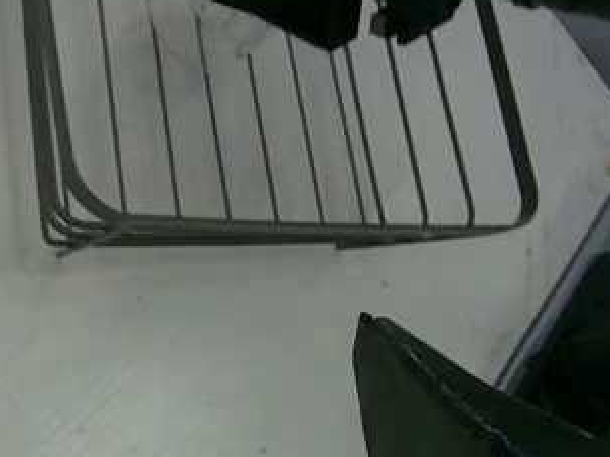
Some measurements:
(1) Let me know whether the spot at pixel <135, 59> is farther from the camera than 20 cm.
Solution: yes
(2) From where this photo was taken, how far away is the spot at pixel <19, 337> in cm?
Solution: ~35.5 cm
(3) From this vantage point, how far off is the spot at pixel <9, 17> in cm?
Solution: ~39.8 cm
